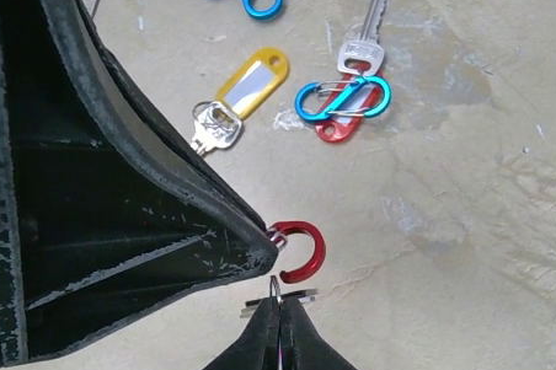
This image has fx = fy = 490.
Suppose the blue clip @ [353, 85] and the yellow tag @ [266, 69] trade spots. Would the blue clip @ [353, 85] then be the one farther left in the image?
yes

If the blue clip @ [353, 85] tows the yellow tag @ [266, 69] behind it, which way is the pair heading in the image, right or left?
right

